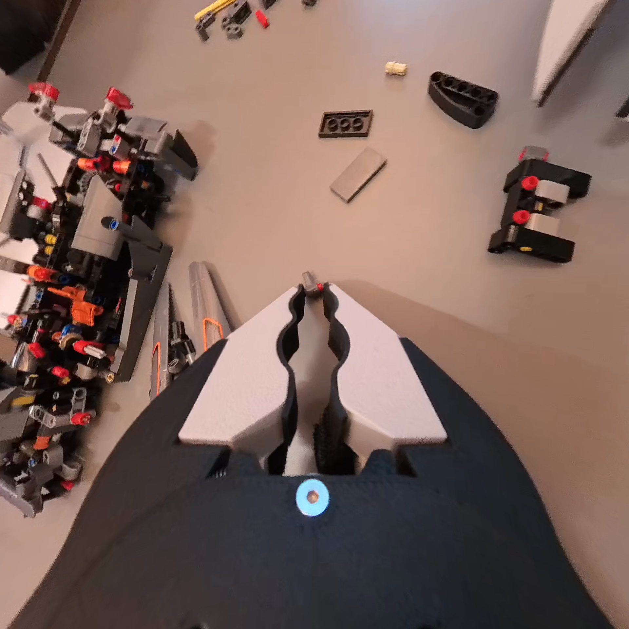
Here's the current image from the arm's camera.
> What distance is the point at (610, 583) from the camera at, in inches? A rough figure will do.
about 4 in
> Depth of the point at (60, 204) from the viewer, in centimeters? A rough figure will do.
about 18 cm
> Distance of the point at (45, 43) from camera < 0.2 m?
no
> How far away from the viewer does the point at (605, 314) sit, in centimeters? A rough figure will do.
about 11 cm
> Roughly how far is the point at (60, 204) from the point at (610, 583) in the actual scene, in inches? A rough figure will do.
about 14 in
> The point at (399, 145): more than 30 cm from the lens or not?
no
